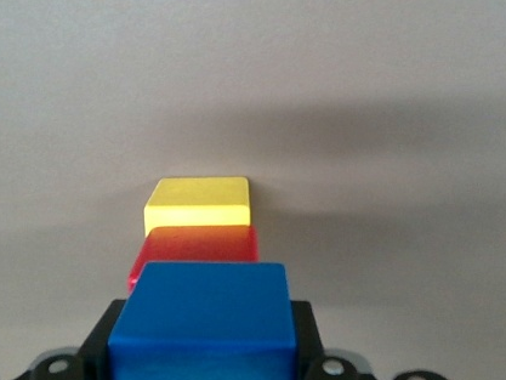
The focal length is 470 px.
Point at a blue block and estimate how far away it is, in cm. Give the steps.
Position in the image: (200, 361)
Edges: (109, 353), (296, 353)
Apparent span = 296 - 109 = 187 px
Physical span ≈ 4.9 cm
Distance = focal length × physical span / apparent span = 470 × 4.9 / 187 = 12.3 cm
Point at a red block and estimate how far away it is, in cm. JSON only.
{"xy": [199, 244], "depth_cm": 20.2}
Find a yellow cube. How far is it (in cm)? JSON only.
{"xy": [199, 199], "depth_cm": 22.8}
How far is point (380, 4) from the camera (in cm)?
24.3
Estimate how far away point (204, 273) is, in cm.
15.7
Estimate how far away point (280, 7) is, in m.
0.24
